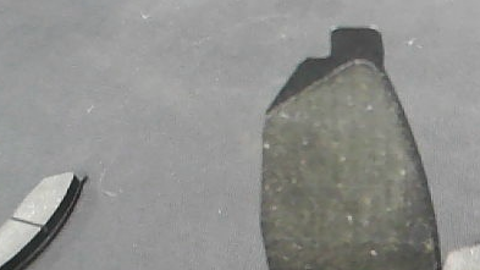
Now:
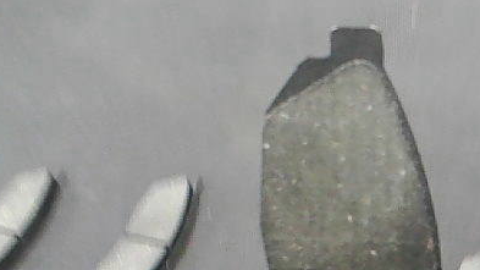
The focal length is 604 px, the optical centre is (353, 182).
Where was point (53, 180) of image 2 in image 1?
[77, 179]
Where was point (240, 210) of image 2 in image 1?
[247, 208]
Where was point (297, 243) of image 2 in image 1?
moved
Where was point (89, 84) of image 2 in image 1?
[111, 97]
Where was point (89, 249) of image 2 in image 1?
[107, 241]
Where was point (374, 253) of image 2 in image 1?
moved
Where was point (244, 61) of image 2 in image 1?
[255, 78]
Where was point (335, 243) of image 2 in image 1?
moved
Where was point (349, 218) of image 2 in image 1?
moved
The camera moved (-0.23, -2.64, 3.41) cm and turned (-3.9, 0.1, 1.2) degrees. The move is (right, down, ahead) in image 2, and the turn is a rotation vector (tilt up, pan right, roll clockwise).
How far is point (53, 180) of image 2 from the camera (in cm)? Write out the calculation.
Same point in image 1: (77, 179)
Lens distortion: small
With the camera's turn undone = (77, 179) rotated by (3.9, -0.1, -1.2) degrees = (75, 144)
Disparity in y = 144 - 180 = -36 px
Pixels from centre = 144 - 182 = -38 px
Depth = (focal length · move down - pixels from centre · move ahead) / disparity = (604 · (-2.64) - (-38) · 3.41) / (-36) = (-1594.56 - (-129.58)) / (-36) = -1464.98 / (-36) = 40.7 cm
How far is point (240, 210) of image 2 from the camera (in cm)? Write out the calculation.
Same point in image 1: (247, 208)
Lens distortion: small
With the camera's turn undone = (247, 208) rotated by (3.9, -0.1, -1.2) degrees = (246, 169)
Disparity in y = 169 - 210 = -41 px
Pixels from centre = 169 - 182 = -13 px
Depth = (focal length · move down - pixels from centre · move ahead) / disparity = (604 · (-2.64) - (-13) · 3.41) / (-41) = (-1594.56 - (-44.33)) / (-41) = -1550.23 / (-41) = 37.8 cm
